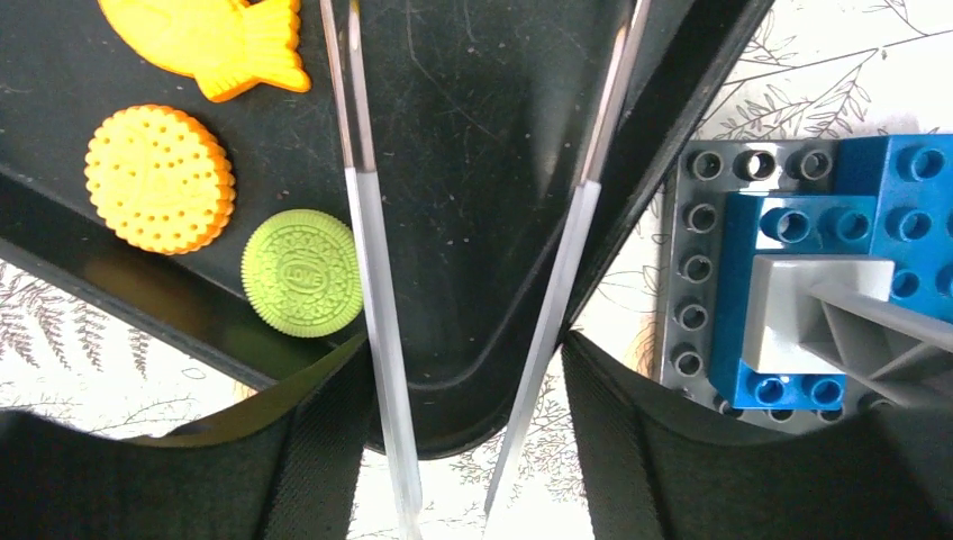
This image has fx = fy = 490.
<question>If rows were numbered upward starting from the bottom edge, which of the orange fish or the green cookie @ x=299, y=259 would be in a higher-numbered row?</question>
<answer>the orange fish</answer>
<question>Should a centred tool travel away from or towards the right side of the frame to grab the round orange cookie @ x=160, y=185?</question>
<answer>away from</answer>
